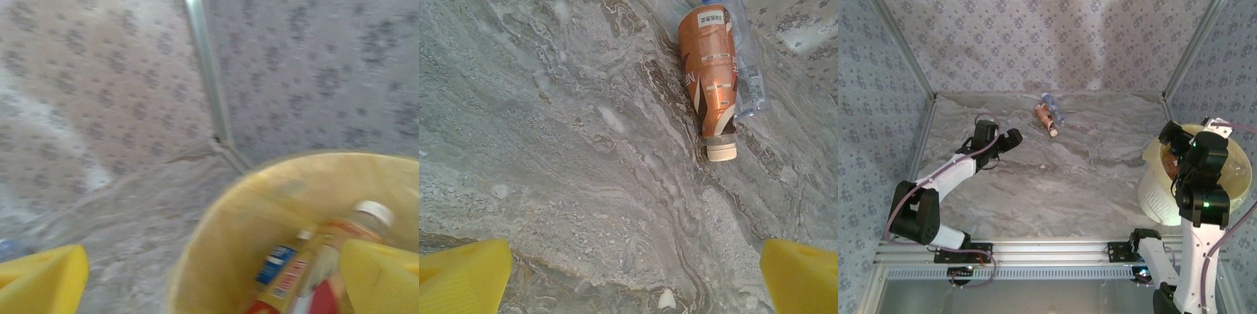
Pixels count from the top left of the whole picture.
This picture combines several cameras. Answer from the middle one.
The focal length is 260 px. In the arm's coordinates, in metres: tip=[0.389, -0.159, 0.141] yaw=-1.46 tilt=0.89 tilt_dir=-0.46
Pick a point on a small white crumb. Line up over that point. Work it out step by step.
Small white crumb: at (667, 300)
Going straight down, the gripper lands at: (543, 239)
Offset right in the picture ≈ 0.120 m
Offset up in the picture ≈ -0.058 m
Picture right, in the arm's axes = (cos(yaw), sin(yaw)) = (cos(-1.46), sin(-1.46)) = (0.111, -0.994)
Picture up, in the arm's axes = (-sin(yaw), cos(yaw)) = (0.994, 0.111)
Move = offset right × picture right + offset up × picture up = 0.120 × (0.111, -0.994) + (-0.058) × (0.994, 0.111) = (-0.044, -0.126) m
New position = tip + move = (0.389, -0.159) + (-0.044, -0.126) = (0.345, -0.285) m
Distance to move = √((-0.044)² + (-0.126)²) = 0.133 m
Lined up before the move (within 0.02 m)? 0.133 ≥ 0.02, so no
